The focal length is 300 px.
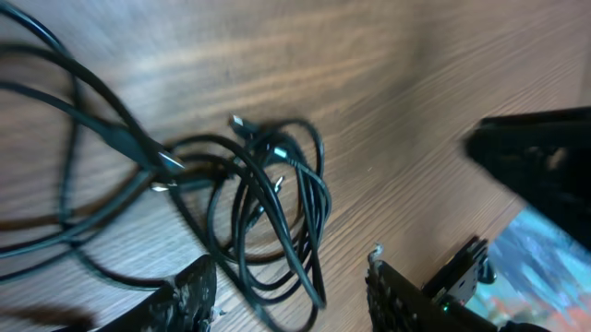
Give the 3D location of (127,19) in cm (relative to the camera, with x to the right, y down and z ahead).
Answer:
(-8.6, -7.5, 15.1)

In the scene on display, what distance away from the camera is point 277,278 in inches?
9.94

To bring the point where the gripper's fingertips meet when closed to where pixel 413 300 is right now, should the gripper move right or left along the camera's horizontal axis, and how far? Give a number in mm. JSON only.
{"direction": "right", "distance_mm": 27}

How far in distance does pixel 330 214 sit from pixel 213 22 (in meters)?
0.18

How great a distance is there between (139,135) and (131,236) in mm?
62

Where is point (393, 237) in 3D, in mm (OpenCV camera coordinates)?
(110, 80, 341)

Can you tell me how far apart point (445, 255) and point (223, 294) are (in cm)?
34.0

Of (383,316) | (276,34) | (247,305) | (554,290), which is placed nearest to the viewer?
(383,316)

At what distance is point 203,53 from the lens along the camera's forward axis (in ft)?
0.58

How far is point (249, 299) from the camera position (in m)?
0.24

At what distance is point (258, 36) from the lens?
0.19 m

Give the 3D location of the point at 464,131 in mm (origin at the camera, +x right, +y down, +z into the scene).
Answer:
(211, -45, 377)

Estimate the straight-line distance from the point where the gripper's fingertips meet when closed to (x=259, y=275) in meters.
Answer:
0.16

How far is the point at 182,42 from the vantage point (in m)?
0.17

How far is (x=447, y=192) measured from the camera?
38.9 centimetres

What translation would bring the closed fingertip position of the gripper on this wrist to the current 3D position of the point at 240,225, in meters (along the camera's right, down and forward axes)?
(-0.038, 0.007, 0.115)

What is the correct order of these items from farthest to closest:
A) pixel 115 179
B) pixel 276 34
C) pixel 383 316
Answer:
pixel 276 34 → pixel 115 179 → pixel 383 316

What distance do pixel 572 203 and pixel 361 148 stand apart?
0.517 ft

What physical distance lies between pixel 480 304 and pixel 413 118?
99.6cm

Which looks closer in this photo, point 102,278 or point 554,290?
point 102,278

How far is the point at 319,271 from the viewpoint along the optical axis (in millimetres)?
254

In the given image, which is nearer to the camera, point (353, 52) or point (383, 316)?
point (383, 316)

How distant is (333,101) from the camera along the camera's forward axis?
242 millimetres

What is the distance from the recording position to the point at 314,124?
23.6 centimetres

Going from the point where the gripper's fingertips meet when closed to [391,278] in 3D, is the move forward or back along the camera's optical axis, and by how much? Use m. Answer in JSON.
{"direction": "back", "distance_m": 0.017}

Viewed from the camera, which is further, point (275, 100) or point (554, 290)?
point (554, 290)

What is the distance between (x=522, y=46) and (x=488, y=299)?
2.904ft
